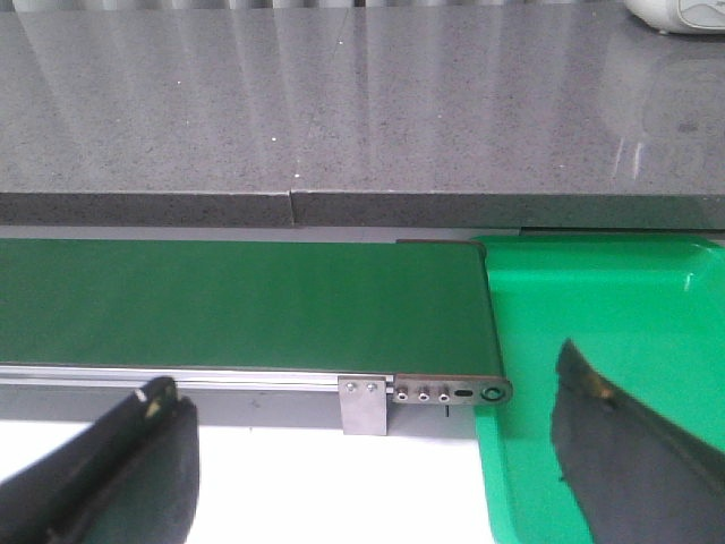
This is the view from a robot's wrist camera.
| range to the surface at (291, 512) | 385 mm |
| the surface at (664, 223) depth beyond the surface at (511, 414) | 82 mm |
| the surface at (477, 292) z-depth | 447 mm |
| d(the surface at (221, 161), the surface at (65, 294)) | 201 mm |
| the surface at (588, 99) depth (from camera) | 669 mm |
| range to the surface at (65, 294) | 461 mm |
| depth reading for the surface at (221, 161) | 579 mm |
